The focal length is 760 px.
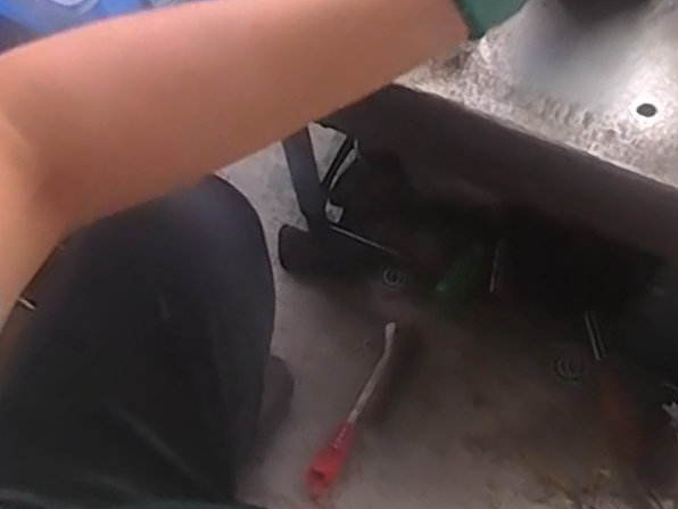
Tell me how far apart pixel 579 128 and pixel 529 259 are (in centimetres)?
37.5

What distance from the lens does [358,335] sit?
100.8 cm

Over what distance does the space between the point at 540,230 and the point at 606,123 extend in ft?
1.180

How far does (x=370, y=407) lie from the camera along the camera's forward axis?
97.3 cm

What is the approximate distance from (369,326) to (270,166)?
11.33 inches

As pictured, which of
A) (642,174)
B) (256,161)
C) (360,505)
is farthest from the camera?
(256,161)

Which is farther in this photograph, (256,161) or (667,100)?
(256,161)

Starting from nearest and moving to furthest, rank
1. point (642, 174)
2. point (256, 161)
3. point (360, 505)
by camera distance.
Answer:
point (642, 174), point (360, 505), point (256, 161)

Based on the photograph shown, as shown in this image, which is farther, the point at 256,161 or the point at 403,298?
the point at 256,161

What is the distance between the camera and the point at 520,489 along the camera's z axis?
3.076 ft

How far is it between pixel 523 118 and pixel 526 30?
9.4 cm

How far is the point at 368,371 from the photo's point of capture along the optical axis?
0.985 meters

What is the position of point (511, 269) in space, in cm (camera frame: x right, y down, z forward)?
(22.4, 1.9, 97.4)

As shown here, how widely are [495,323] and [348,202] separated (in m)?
0.260

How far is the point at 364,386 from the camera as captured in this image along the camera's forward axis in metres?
0.978

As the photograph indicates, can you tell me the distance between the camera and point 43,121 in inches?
14.60

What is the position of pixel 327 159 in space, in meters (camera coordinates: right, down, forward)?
(-0.016, -0.137, 1.101)

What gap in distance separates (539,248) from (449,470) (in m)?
0.300

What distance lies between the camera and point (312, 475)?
3.125 feet

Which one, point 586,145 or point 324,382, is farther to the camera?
point 324,382

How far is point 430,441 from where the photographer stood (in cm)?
96.4

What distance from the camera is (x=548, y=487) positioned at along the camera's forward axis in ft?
3.071

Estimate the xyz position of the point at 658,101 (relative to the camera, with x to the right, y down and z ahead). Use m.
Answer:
(0.271, -0.129, 0.620)
